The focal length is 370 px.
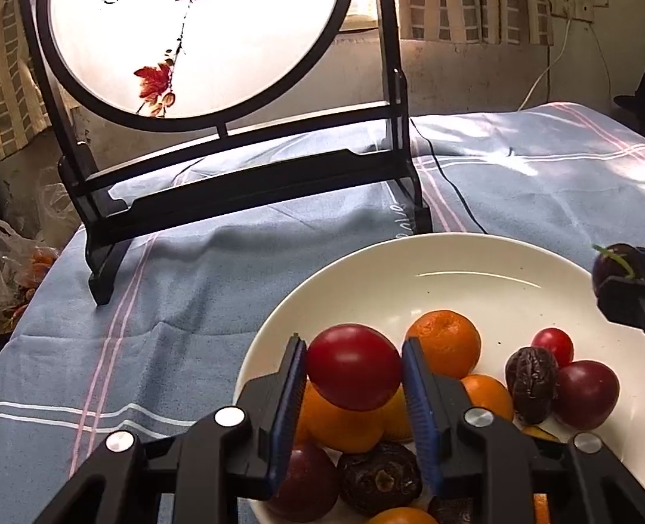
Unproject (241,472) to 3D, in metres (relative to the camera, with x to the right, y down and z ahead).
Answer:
(-0.018, 0.044, 0.067)

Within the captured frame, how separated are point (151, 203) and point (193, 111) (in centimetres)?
11.3

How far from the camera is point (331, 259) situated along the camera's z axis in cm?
33.1

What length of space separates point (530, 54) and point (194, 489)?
1.199 m

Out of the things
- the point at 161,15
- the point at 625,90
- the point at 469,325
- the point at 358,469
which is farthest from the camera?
the point at 625,90

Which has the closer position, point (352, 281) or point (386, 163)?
point (352, 281)

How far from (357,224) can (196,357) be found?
199mm

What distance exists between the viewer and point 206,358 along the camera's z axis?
25.9 centimetres

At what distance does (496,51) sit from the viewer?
85.1cm

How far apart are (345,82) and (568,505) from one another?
3.426 feet

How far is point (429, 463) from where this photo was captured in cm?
7.1

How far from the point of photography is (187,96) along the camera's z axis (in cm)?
29.8

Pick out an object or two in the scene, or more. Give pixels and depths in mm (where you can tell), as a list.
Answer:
- wide white ceramic plate (501, 272): 251 mm
- round glossy red tomato-like fruit (355, 366): 108 mm
- small red cherry tomato (553, 345)

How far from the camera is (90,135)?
3.167 feet

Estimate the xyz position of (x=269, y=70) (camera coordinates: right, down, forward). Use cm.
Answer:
(-5.0, -17.3, 29.9)

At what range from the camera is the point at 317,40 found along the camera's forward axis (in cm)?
29.0

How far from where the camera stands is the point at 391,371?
110mm

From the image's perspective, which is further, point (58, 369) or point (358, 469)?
point (58, 369)
